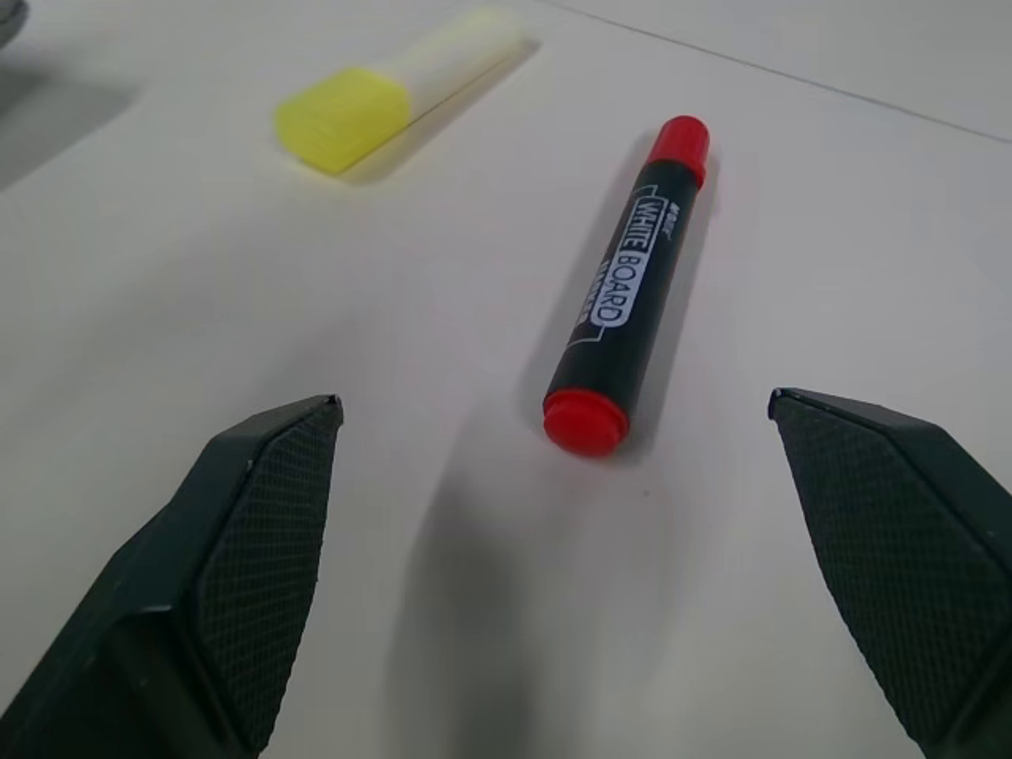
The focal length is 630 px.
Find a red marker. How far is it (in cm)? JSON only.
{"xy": [592, 396], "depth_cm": 12.8}
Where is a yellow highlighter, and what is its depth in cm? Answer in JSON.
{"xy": [336, 122], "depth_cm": 18.3}
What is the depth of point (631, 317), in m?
0.14
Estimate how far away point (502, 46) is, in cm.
23.6
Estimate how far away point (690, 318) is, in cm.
16.6
